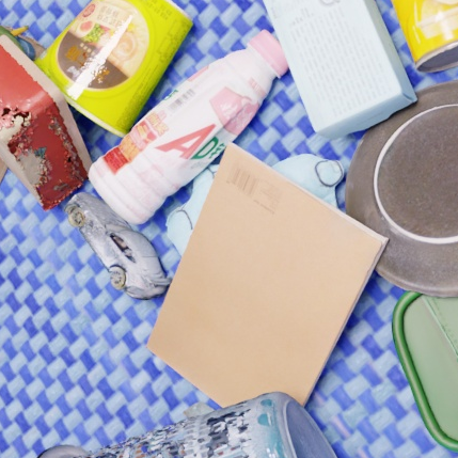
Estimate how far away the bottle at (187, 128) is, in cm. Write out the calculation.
Opposite edges: (106, 203), (281, 46)
Actual size: about 20.1 cm
Size in pixels = sqrt((281 - 106)^2 + (203 - 46)^2) = 235 px
Focal length: about 980 px
Depth = focal length * actual size / size in pixels = 980 * 20.1 / 235 = 83.8 cm
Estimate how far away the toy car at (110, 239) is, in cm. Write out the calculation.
Opposite edges: (81, 192), (154, 298)
Actual size: about 11.4 cm
Size in pixels = sqrt((154 - 81)^2 + (298 - 192)^2) = 129 px
Depth = focal length * actual size / size in pixels = 980 * 11.4 / 129 = 86.6 cm
